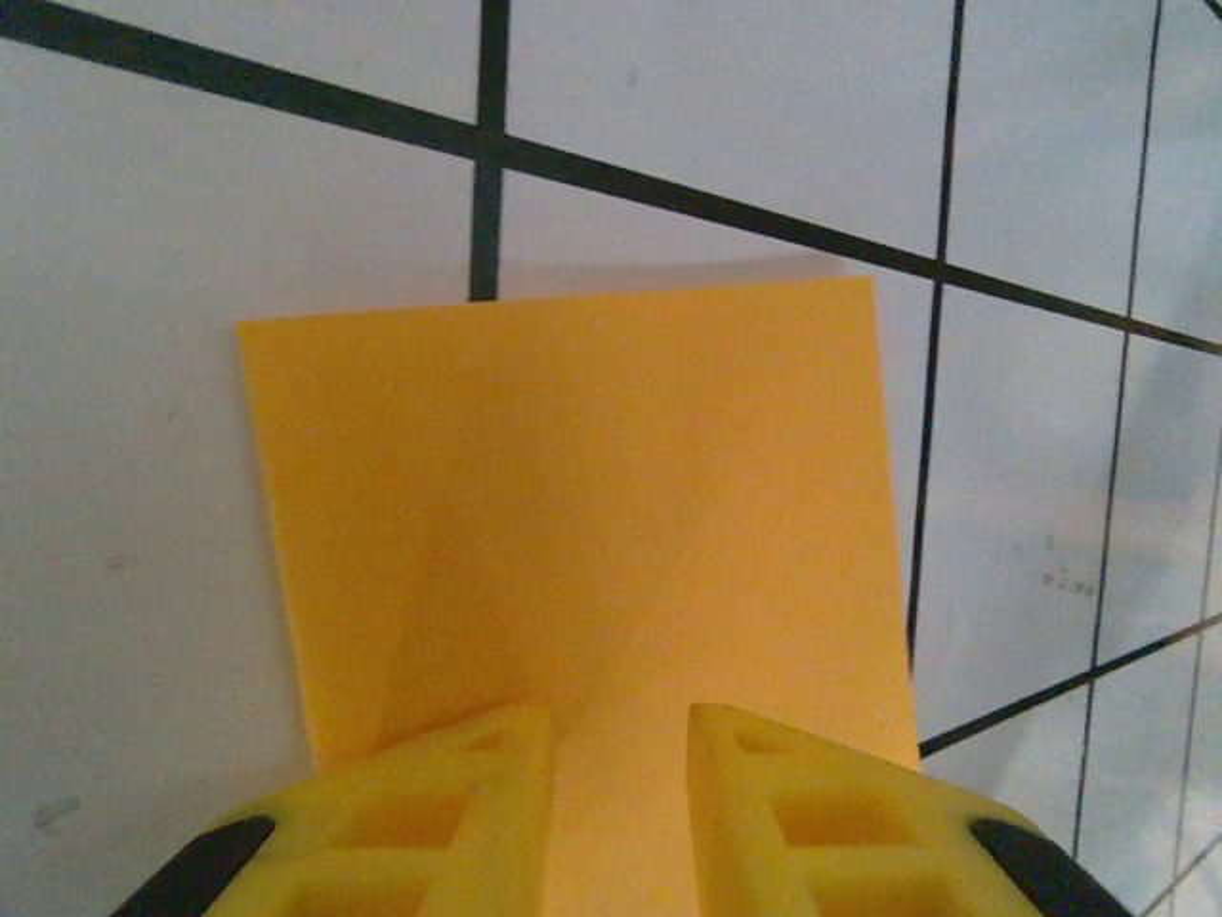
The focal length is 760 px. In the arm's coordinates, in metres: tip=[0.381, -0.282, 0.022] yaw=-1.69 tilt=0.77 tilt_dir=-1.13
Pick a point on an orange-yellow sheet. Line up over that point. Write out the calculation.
Orange-yellow sheet: at (608, 507)
Spot straight below the gripper: (588, 721)
Error right in the image ≈ 0.004 m
Error up in the image ≈ 0.028 m
Image right, in the arm's axes = (cos(yaw), sin(yaw)) = (cos(-1.69), sin(-1.69)) = (-0.119, -0.993)
Image up, in the arm's axes = (-sin(yaw), cos(yaw)) = (0.993, -0.119)
Move = error right × image right + error up × image up = 0.004 × (-0.119, -0.993) + 0.028 × (0.993, -0.119) = (0.027, -0.007) m
New position = tip + move = (0.381, -0.282) + (0.027, -0.007) = (0.408, -0.289) m
Length of the move = √(0.027² + (-0.007)²) = 0.028 m
Lined up before moving (within 0.02 m)? 0.028 ≥ 0.02, so no
